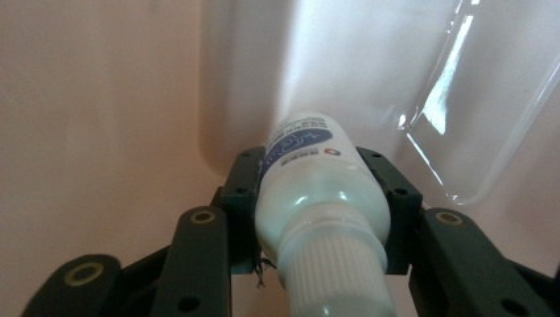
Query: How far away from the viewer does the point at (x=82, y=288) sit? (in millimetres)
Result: Estimated at 53 mm.
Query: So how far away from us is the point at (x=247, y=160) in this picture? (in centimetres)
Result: It's roughly 9.9 cm from the lens.
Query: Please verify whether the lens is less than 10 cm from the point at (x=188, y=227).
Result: Yes.
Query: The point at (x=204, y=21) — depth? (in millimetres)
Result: Around 113 mm.
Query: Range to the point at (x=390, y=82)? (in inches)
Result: About 4.7 in from the camera.
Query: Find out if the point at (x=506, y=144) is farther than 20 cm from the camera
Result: No.
